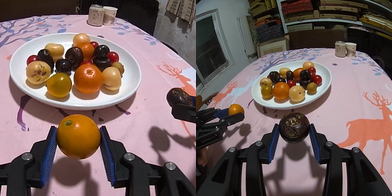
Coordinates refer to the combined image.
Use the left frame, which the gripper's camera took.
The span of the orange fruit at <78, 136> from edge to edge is 3.5 centimetres.
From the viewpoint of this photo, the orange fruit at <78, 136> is 10.1 centimetres away.
